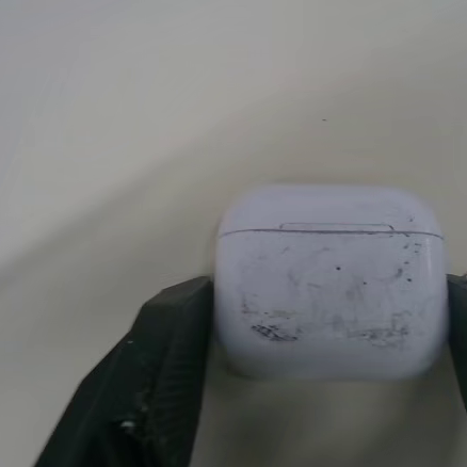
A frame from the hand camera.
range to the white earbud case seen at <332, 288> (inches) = 3.2
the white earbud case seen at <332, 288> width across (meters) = 0.048
